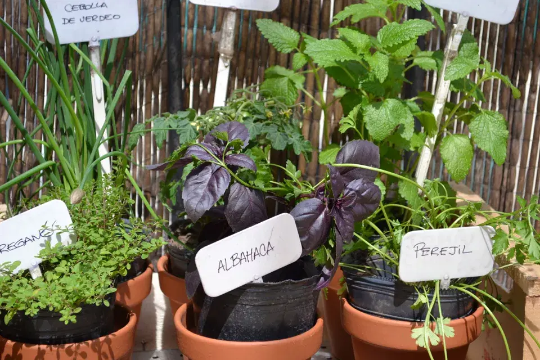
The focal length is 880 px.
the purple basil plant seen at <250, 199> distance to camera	30.4 inches
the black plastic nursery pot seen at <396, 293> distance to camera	32.9 inches
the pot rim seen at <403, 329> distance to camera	32.4 inches
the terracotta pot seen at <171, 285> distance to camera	37.3 inches
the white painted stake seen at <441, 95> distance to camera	37.5 inches
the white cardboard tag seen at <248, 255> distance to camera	30.1 inches
